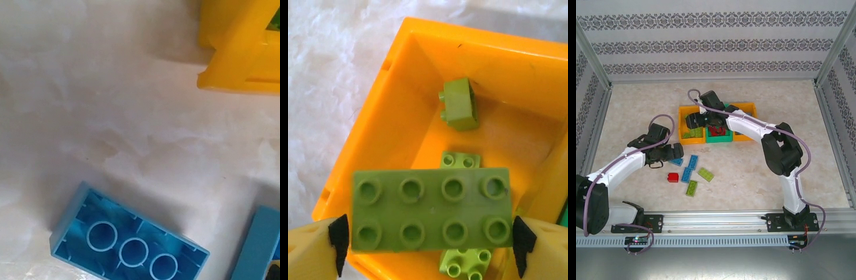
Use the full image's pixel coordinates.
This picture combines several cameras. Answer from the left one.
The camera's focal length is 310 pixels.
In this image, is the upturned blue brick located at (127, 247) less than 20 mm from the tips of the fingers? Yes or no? no
